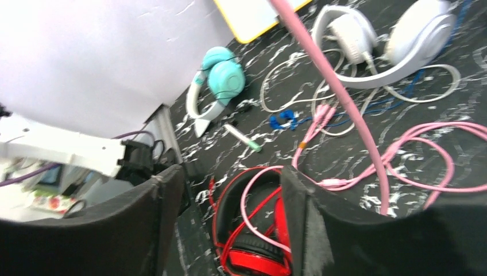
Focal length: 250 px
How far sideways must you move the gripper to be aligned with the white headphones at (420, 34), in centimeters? 23.8 centimeters right.
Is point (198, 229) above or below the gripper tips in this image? Below.
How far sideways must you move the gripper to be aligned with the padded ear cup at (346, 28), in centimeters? 17.3 centimeters right.
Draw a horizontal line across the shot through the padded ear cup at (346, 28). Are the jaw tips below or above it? Below.
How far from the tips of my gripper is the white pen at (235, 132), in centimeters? 39.3 centimeters.
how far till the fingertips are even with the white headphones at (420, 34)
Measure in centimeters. 22.4 centimeters.
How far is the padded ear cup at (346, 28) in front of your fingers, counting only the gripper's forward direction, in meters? 0.302 meters.
